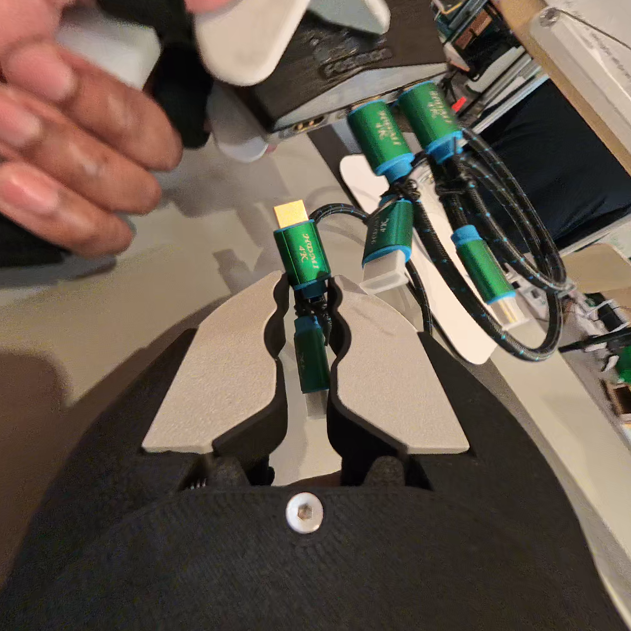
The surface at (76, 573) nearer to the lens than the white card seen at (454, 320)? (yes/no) Yes
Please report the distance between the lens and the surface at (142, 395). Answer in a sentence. Along the camera's viewing axis, the surface at (142, 395) is 75 mm out.
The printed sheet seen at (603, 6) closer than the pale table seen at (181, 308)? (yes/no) No
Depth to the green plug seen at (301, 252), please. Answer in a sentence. The distance from the camera to the green plug seen at (301, 252) is 125 mm.
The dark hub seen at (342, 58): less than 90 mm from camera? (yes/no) No
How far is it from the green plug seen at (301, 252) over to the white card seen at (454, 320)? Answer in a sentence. The distance from the green plug seen at (301, 252) to the white card seen at (454, 320) is 200 mm.
